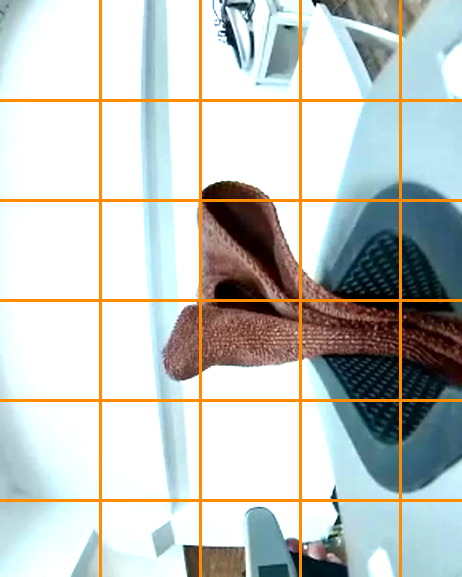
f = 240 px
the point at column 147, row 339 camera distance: 1.26 m
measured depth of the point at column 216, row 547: 1.37 m
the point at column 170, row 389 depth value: 1.41 m
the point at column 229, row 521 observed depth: 1.30 m
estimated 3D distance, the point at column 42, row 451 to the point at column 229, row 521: 1.55 m
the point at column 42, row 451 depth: 1.23 m
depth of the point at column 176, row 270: 1.39 m
